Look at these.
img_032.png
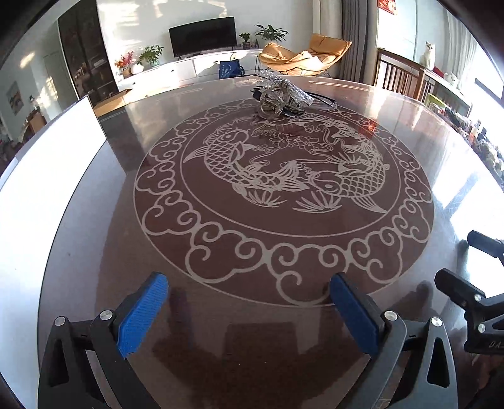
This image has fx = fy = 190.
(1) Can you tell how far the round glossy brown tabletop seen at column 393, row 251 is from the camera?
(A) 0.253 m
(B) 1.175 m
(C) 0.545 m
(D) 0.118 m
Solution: D
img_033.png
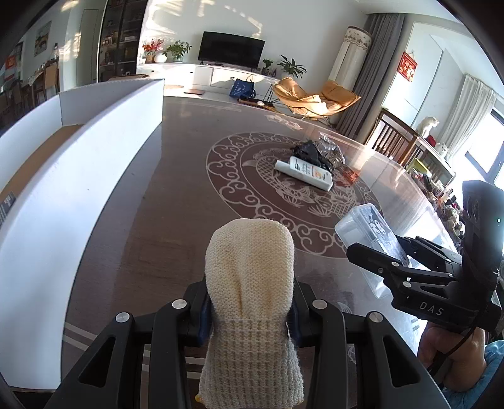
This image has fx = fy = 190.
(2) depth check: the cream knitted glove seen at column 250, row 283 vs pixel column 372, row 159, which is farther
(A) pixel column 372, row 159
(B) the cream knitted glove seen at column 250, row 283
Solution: A
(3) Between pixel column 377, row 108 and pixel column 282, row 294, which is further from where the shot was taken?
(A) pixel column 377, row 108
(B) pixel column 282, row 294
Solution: A
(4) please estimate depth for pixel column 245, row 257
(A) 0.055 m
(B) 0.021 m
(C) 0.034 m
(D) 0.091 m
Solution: D
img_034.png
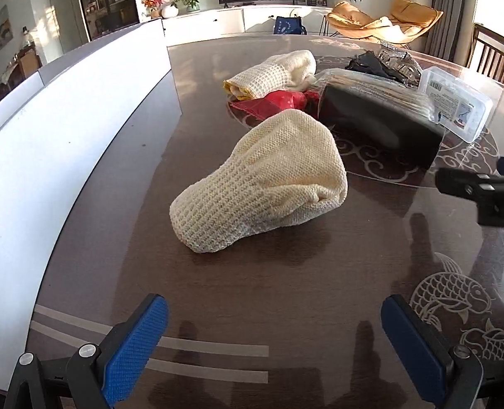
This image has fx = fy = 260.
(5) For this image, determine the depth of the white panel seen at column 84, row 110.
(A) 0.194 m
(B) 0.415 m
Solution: A
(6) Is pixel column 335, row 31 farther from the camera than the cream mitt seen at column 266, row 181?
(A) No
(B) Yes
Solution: B
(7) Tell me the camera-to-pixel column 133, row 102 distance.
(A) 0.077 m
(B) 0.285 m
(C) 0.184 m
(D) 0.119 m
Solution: B
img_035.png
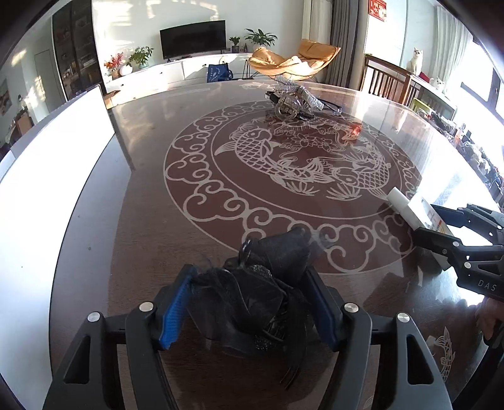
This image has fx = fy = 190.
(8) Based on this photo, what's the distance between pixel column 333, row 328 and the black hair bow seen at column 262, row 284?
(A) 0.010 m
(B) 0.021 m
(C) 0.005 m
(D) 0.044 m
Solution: D
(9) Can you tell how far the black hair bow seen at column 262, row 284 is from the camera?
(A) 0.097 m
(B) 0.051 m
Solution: A
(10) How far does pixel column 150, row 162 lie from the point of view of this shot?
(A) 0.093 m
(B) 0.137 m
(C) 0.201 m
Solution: C
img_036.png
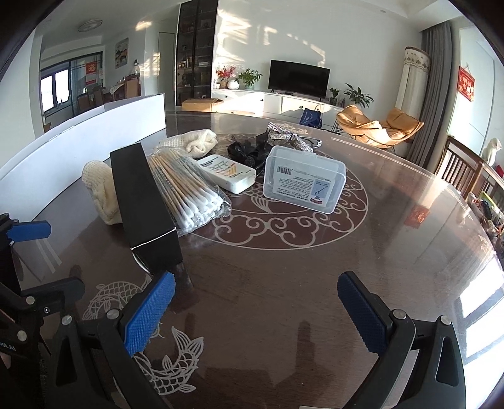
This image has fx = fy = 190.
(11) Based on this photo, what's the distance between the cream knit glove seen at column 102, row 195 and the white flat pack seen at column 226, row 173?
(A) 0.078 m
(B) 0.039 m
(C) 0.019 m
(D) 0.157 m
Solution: D
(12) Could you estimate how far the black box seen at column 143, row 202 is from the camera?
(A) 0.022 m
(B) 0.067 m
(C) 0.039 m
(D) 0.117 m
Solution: D
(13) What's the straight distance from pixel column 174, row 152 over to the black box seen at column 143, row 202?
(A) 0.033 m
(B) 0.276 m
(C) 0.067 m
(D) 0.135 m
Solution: D
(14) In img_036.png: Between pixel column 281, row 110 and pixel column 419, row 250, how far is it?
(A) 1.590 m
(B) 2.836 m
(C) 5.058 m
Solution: B
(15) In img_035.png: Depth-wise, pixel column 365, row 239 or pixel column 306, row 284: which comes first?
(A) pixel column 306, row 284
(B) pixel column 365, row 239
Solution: A
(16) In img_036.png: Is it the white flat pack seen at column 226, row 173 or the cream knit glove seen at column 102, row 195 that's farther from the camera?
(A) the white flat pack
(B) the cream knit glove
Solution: A
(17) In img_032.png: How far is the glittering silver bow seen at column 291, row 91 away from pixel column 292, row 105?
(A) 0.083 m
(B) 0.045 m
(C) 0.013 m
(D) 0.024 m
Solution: D
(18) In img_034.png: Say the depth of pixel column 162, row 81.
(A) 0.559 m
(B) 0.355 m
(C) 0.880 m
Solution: B
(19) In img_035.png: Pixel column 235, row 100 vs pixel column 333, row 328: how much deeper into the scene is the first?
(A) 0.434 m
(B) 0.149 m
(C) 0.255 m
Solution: C
